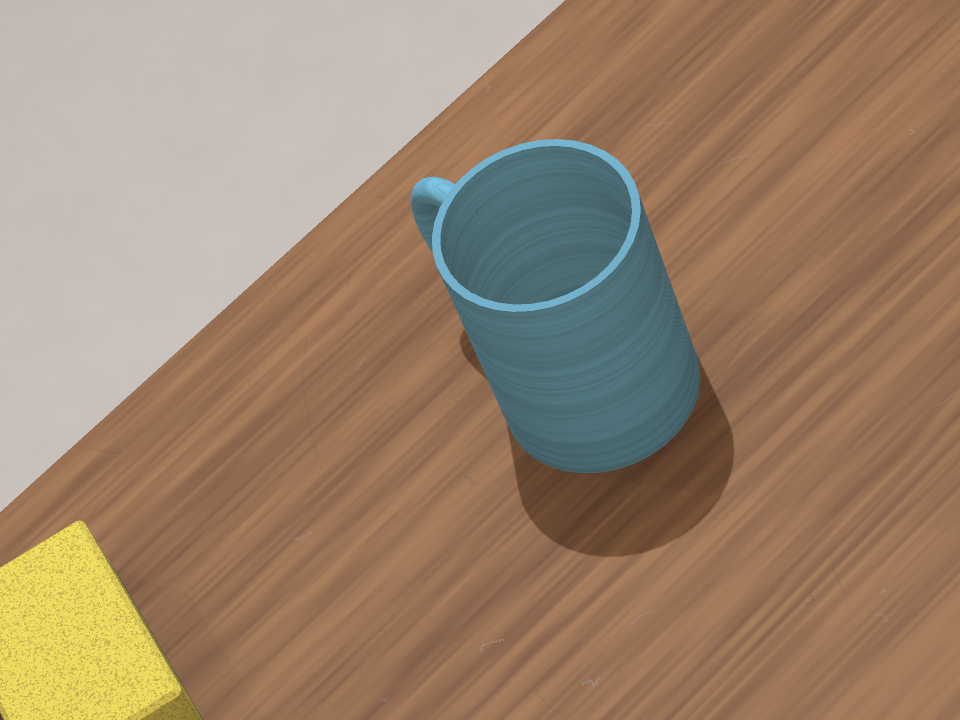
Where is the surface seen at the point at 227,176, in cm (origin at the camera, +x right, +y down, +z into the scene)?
(-18.2, -13.2, 243.4)

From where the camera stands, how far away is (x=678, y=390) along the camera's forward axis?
3.933 feet

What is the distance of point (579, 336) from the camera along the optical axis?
1144 millimetres

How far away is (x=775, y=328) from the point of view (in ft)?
4.020

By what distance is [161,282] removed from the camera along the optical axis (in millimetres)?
2393

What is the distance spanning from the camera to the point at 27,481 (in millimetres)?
2320

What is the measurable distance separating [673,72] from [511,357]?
197 millimetres

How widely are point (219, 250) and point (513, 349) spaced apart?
1261mm

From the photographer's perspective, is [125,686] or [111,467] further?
[111,467]

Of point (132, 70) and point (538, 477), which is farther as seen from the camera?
point (132, 70)

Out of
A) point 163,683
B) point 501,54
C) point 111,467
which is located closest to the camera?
point 163,683

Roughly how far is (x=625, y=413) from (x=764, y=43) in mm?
194

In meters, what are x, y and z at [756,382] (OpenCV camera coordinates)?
(0.099, 0.008, 1.214)

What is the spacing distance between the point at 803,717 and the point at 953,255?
194mm

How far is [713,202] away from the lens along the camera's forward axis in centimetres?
126.6

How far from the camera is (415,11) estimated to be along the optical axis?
248.0 centimetres

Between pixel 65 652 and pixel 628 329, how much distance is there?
0.744 feet

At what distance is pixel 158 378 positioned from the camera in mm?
1286

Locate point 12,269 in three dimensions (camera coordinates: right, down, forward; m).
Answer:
(-0.337, -0.065, 2.436)

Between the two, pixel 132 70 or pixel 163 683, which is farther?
pixel 132 70

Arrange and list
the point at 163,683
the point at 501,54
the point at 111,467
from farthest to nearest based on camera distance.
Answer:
the point at 501,54, the point at 111,467, the point at 163,683

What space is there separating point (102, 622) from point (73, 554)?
33 mm

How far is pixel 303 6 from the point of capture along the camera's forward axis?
2512mm
